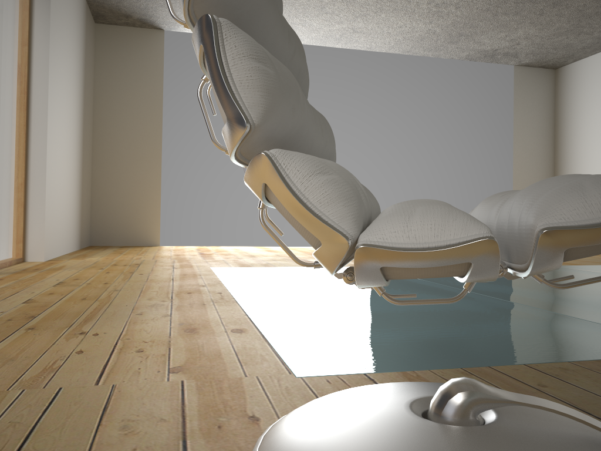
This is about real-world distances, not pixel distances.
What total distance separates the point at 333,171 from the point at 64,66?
428cm

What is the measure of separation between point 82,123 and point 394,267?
5174mm

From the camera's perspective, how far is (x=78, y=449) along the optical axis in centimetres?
72

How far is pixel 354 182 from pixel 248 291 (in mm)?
1817

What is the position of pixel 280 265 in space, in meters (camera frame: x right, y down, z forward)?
(-0.14, 0.39, 3.64)

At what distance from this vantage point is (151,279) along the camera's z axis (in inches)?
106

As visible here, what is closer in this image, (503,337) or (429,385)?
(429,385)

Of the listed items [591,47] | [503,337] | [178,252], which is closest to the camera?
[503,337]

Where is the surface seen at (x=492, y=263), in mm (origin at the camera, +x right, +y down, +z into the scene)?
(169, 47, 457)

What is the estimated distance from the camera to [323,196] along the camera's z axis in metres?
0.48

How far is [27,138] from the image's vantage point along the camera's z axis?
143 inches

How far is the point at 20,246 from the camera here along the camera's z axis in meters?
3.58

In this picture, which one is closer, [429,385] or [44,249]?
[429,385]

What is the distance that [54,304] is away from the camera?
6.22 ft

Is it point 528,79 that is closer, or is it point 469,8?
point 469,8

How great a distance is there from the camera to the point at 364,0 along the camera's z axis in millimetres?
5032

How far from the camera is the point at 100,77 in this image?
5735mm

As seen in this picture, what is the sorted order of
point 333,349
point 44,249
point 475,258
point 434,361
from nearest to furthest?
point 475,258
point 434,361
point 333,349
point 44,249

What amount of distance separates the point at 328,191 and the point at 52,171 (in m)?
3.85

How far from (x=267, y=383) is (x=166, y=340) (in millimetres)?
453

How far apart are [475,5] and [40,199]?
428 cm

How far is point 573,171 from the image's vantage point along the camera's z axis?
6.81m

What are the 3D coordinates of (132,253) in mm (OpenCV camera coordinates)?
(-1472, 386, 4554)
